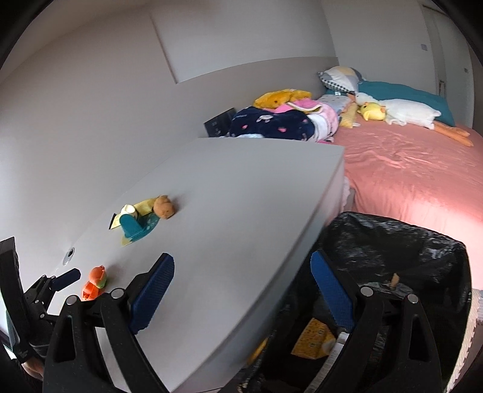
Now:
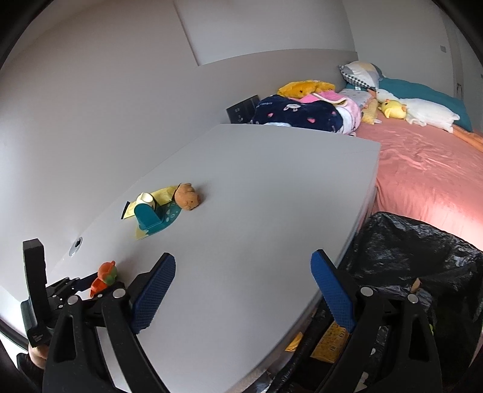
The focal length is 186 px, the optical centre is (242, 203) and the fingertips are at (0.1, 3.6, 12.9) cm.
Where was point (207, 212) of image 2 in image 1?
[181, 219]
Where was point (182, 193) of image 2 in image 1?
[159, 204]
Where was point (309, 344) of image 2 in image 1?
[275, 337]
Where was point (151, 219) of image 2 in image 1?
[134, 227]
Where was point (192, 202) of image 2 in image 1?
[167, 211]
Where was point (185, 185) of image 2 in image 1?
[162, 196]
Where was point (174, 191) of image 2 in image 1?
[153, 203]
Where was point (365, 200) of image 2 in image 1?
[327, 203]
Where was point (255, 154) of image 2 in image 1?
[226, 166]
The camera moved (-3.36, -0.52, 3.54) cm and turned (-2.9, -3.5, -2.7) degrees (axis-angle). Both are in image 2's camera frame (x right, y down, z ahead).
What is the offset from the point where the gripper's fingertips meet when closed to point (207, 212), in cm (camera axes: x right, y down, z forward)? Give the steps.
Same point in image 1: (181, 219)
Lens distortion: too large to triangulate
Estimated depth ≈ 27.2 cm
Right of the camera ≈ -5.3 cm
Down from the camera ≈ 1.2 cm
From the fingertips = (right, down, depth) − fingertips = (-5.3, 1.2, 27.2) − (0.1, 3.6, 12.9) = (-5.4, -2.4, 14.3) cm
If I closed now, would that point be between the fingertips? no
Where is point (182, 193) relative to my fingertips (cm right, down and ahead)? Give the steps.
Same point in image 1: (159, 204)
Lens distortion: too large to triangulate
Estimated depth ≈ 27.7 cm
Right of the camera ≈ -9.4 cm
Down from the camera ≈ -1.6 cm
From the fingertips = (right, down, depth) − fingertips = (-9.4, -1.6, 27.7) − (0.1, 3.6, 12.9) = (-9.5, -5.2, 14.8) cm
If I closed now, would that point be between the fingertips? no
